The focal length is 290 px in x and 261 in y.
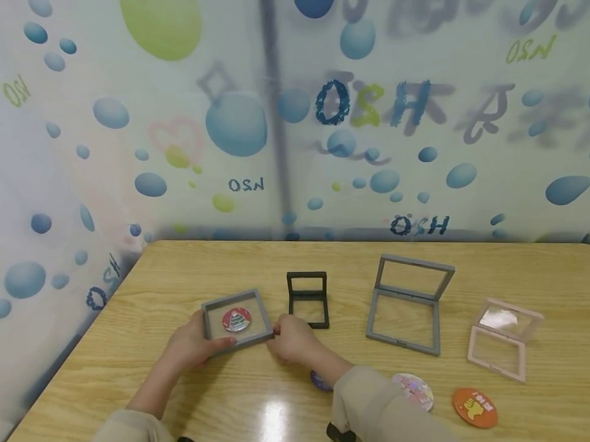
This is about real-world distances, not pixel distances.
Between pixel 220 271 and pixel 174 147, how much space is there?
0.301 m

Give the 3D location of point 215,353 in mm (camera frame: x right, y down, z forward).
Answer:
(-120, 224, 438)

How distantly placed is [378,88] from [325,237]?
379 mm

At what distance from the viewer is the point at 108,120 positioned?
0.536m

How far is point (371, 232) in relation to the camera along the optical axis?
71.5 cm

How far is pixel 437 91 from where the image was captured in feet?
1.649

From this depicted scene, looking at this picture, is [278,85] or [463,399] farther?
[278,85]

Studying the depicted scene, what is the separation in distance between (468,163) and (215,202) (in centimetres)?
53.8

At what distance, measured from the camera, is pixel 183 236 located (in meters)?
0.749

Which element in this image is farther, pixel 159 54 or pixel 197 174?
pixel 197 174

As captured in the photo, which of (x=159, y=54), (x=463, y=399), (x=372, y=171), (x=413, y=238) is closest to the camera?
(x=463, y=399)

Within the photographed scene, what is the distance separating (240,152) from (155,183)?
214 millimetres

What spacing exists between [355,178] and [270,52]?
0.304m

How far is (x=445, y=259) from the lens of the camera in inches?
24.46

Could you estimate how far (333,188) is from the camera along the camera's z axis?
2.131 feet

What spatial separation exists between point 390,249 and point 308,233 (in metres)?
0.194

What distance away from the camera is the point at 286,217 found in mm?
697

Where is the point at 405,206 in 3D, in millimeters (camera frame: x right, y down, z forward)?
(244, -37, 662)

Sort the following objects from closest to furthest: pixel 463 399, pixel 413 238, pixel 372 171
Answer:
pixel 463 399, pixel 372 171, pixel 413 238

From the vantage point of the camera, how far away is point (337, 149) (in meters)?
0.594

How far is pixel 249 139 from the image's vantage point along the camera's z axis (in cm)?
56.4

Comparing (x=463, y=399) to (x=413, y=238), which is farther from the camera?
(x=413, y=238)

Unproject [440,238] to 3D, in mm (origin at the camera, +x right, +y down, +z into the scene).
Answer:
(339, 47, 698)
